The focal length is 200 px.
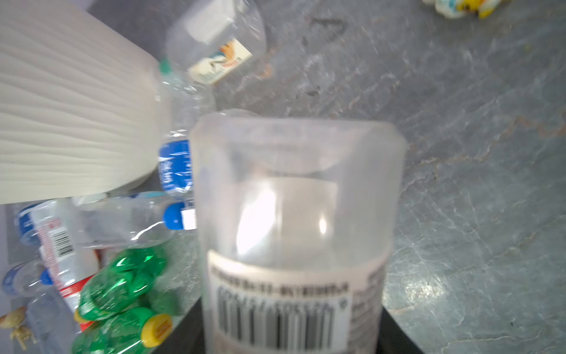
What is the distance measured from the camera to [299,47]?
224 mm

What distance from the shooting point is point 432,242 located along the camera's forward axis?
0.17 metres

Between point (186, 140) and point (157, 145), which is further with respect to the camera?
point (157, 145)

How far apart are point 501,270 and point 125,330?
403 millimetres

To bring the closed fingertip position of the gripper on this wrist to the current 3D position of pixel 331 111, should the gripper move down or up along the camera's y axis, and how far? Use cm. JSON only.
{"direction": "up", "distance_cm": 10.8}

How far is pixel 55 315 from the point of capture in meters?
0.40

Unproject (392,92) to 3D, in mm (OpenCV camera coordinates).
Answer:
(101, -69, 188)

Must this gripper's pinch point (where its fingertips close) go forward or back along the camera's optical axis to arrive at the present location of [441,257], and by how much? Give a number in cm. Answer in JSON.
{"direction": "forward", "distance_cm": 7.4}

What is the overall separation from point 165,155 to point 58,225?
27.5 cm

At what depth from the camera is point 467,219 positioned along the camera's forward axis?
163 mm

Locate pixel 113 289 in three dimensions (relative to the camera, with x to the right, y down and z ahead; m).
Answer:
(-0.213, 0.137, 0.244)

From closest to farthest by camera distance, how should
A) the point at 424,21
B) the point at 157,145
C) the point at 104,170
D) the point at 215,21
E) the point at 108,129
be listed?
the point at 424,21 < the point at 215,21 < the point at 108,129 < the point at 104,170 < the point at 157,145

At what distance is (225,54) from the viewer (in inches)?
8.19

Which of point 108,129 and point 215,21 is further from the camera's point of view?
point 108,129

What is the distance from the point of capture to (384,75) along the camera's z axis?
0.19 m

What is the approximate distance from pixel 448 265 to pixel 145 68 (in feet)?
1.30

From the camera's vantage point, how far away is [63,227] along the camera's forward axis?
0.32 meters

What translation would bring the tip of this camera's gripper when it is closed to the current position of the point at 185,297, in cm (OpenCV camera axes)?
(-13.8, 11.3, 17.8)

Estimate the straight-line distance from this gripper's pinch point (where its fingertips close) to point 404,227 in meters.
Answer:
0.14

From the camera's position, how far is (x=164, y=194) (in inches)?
10.43

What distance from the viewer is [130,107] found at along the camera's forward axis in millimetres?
240

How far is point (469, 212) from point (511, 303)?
68 mm

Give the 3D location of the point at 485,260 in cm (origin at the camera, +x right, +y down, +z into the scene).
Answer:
(15.9, 6.8, 15.8)

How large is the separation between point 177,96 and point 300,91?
0.446ft

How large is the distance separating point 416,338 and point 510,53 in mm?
234

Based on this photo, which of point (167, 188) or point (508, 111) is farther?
point (167, 188)

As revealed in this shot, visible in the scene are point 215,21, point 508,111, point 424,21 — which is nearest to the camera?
point 508,111
